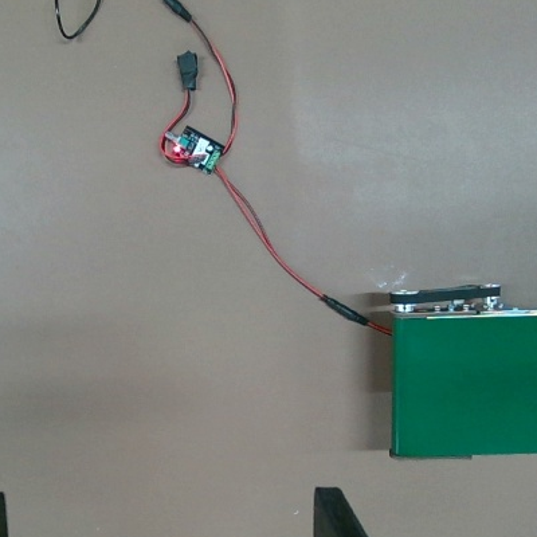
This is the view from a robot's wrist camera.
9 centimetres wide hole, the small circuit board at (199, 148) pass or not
Yes

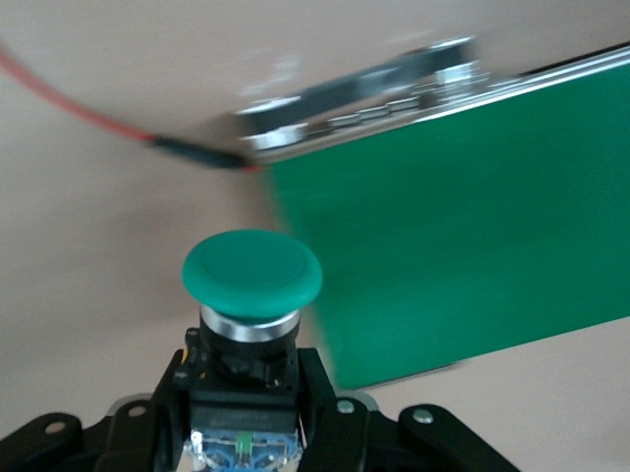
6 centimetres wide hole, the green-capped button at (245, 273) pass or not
Yes

